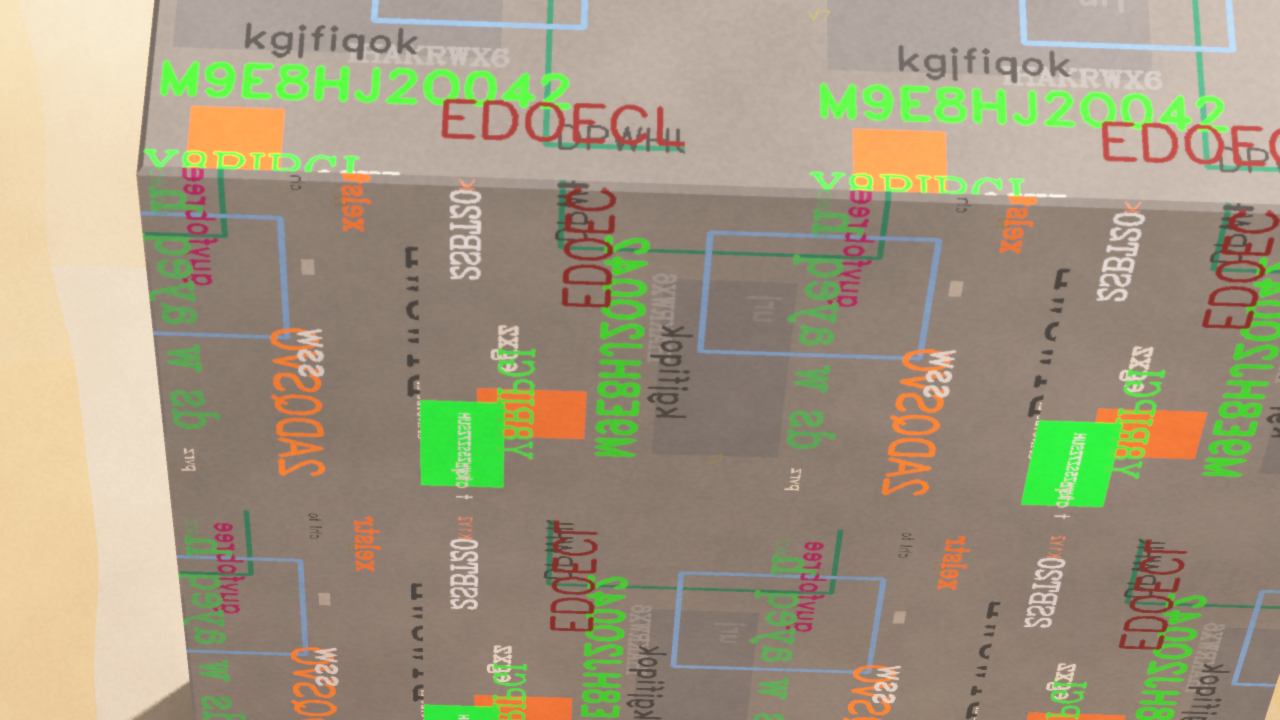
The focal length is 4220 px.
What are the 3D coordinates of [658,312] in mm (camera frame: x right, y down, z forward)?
(2, -6, 513)

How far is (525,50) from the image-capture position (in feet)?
1.650

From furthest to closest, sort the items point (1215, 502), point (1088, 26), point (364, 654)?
point (364, 654), point (1215, 502), point (1088, 26)

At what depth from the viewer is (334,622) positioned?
0.576 m

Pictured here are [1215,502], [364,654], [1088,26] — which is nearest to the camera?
[1088,26]

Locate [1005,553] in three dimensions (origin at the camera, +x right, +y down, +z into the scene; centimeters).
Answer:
(4.8, 2.6, 55.9)

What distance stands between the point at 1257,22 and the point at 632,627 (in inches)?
5.00

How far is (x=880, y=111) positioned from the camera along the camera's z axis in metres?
0.500

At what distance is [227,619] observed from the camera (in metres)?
0.576

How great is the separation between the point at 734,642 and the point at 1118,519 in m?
0.060

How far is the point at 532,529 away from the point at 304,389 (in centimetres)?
4.3

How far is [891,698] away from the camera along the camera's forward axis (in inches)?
23.28

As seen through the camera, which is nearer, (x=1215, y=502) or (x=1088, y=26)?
(x=1088, y=26)

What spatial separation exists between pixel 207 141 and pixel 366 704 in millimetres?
126

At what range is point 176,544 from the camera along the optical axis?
22.05 inches

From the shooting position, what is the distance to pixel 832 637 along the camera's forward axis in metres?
0.578

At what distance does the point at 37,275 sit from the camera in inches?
29.43

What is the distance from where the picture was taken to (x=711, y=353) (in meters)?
0.521

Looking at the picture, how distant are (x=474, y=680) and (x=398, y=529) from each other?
0.041 metres

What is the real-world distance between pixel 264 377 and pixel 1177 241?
4.52 inches

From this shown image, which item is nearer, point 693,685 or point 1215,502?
point 1215,502

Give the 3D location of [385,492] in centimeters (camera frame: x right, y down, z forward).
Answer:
(-3.3, 1.7, 54.8)
